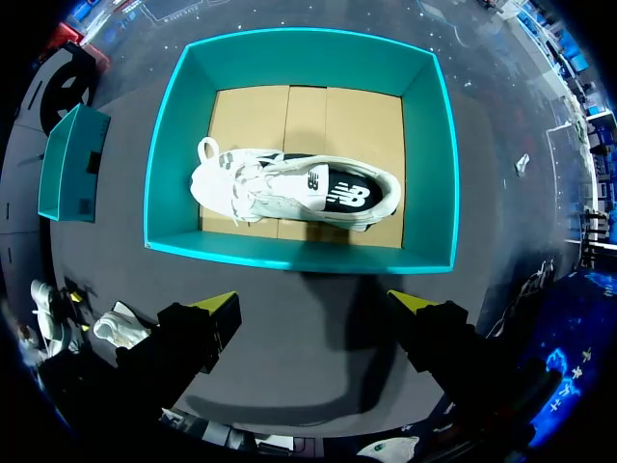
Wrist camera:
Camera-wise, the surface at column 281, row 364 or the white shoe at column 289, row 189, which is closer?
the white shoe at column 289, row 189
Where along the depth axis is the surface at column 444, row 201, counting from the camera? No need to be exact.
21 cm
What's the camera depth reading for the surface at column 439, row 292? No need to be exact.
34 cm
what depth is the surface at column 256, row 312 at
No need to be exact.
33 cm
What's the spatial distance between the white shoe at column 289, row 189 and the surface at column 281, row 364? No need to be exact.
34 cm
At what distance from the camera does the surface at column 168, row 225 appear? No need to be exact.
23 cm
